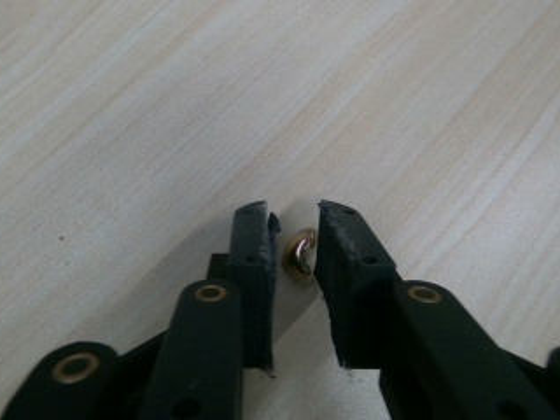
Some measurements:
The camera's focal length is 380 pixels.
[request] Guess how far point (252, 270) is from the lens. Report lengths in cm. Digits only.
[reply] 7.2
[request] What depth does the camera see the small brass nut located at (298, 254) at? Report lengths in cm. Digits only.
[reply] 10.3
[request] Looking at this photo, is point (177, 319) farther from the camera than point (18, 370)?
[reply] no
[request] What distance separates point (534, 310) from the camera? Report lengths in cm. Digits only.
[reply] 12.1
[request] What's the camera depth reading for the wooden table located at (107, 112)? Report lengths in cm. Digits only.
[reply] 11.7
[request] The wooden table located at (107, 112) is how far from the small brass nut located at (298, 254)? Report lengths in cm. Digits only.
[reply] 7.5
